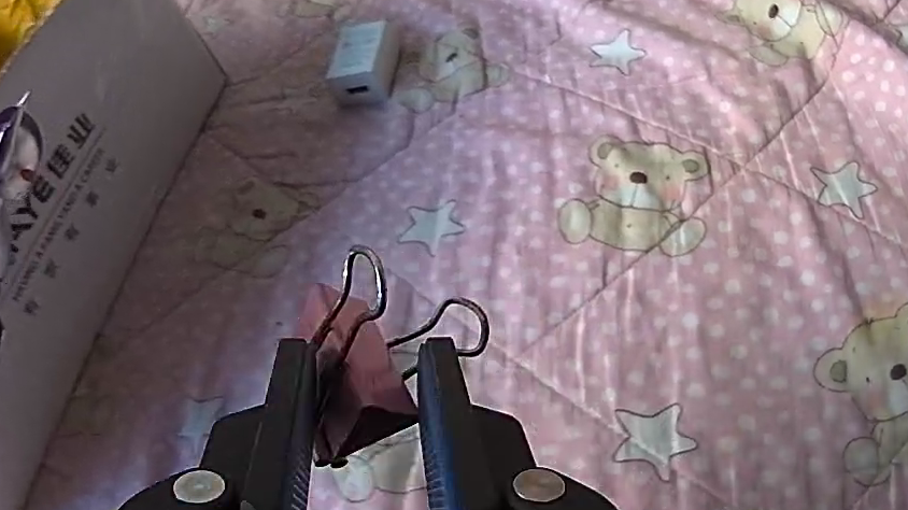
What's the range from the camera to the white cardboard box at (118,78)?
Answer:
Roughly 32.3 centimetres.
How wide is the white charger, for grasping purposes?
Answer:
Roughly 3.5 centimetres.
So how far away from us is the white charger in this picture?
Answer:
Roughly 33.9 centimetres.
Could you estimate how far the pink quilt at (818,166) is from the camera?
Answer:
Roughly 22.3 centimetres.
